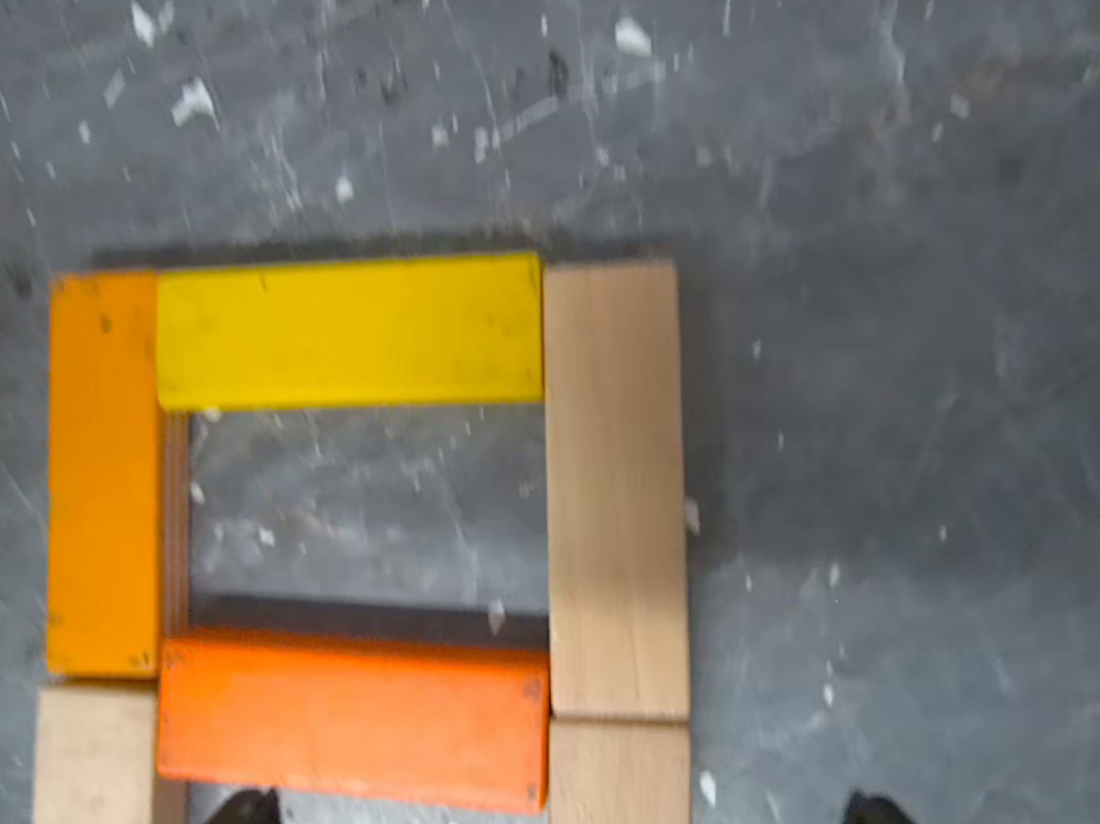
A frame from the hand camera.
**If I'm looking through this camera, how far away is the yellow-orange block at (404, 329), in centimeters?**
17.7

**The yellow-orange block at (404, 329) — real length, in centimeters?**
8.9

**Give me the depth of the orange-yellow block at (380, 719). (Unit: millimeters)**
175

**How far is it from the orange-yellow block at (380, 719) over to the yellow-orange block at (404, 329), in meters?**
0.080

